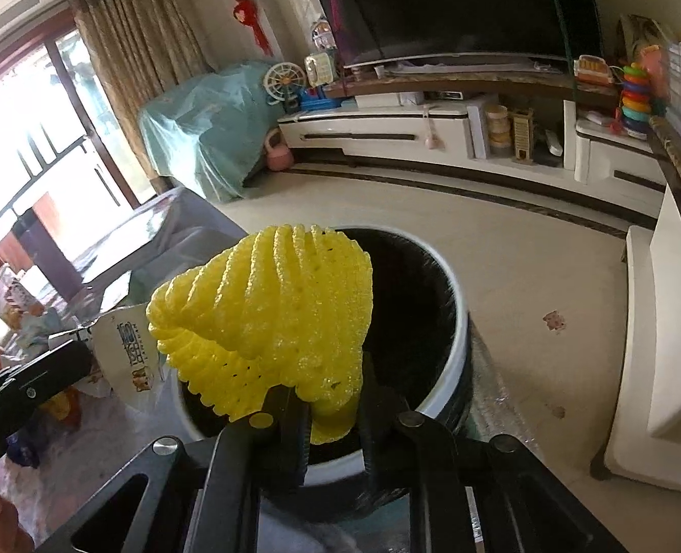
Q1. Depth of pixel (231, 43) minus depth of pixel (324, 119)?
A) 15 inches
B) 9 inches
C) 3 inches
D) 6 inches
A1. B

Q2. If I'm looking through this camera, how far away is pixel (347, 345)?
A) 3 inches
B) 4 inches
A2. B

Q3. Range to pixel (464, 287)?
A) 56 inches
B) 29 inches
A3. B

